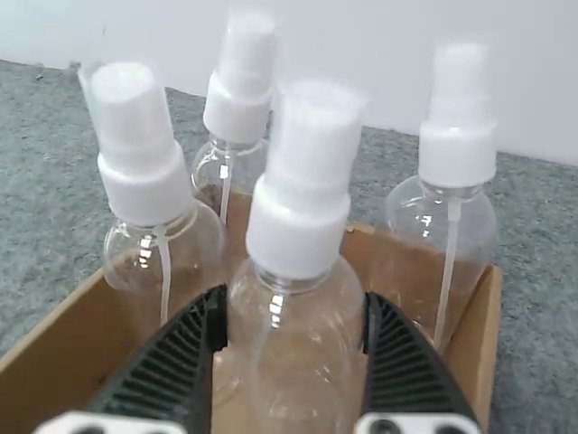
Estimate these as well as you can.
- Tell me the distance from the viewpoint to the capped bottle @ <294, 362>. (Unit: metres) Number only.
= 0.114
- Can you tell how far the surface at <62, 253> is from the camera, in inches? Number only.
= 10.0
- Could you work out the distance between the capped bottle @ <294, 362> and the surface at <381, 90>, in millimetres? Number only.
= 284
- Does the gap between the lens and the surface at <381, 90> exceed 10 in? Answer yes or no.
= Yes.
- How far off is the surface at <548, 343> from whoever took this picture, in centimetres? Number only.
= 21.4
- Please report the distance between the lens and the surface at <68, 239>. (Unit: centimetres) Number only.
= 26.4
